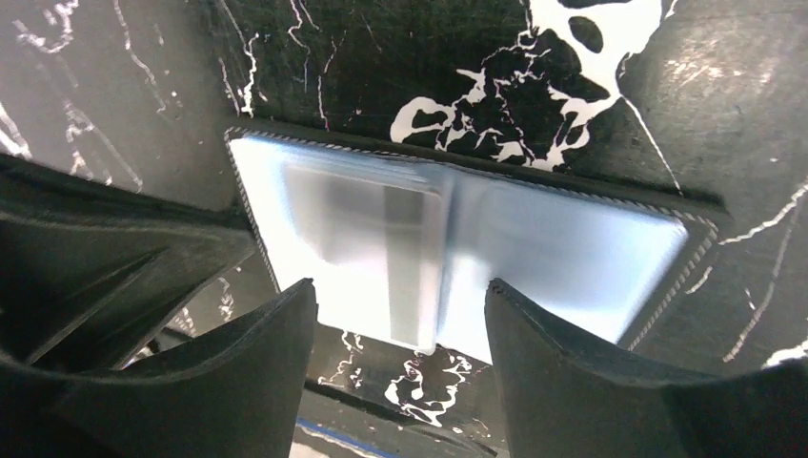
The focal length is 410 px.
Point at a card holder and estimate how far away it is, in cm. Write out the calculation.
Pixel: (402, 221)
Endpoints: (250, 218), (674, 298)
Apparent size = √((674 − 250)² + (298 − 218)²) = 431 px
Real size ≈ 15.8 cm
Distance = focal length × real size / apparent size = 410 × 15.8 / 431 = 15.0 cm
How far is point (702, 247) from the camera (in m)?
0.119
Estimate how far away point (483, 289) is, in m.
0.157
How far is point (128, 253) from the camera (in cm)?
13.0
